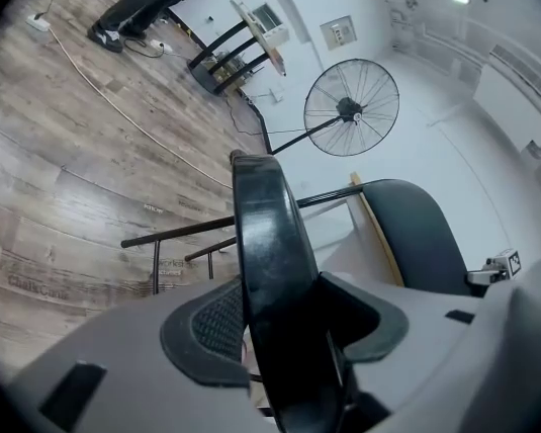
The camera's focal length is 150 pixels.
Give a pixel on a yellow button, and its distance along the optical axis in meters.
I can't answer that: there isn't a yellow button in the photo.
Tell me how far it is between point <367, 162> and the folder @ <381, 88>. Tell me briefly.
This photo doesn't show any folder.
